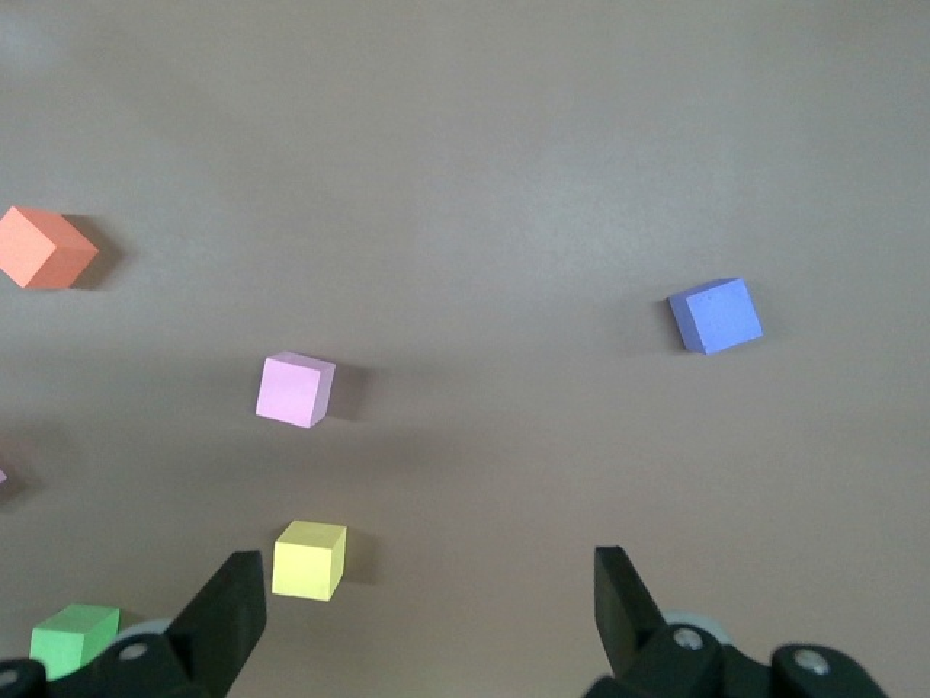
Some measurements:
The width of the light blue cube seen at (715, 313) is 7 centimeters.
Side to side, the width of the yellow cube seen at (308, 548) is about 8 centimeters.
